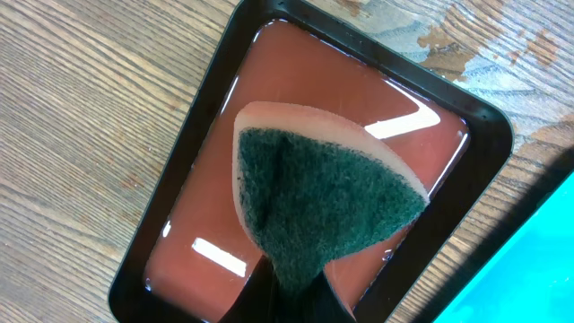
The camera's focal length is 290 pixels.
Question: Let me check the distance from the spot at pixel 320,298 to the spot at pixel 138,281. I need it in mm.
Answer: Around 241 millimeters, point to point.

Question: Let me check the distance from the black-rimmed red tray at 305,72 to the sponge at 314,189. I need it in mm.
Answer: Around 159 millimeters, point to point.

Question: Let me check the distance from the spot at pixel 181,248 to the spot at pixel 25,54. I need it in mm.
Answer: Around 206 millimeters, point to point.

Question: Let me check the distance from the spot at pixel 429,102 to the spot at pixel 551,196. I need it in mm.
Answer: Around 107 millimeters, point to point.

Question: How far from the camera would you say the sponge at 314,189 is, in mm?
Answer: Close to 70 millimeters.

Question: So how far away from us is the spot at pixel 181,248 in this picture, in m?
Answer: I'd say 0.249 meters.

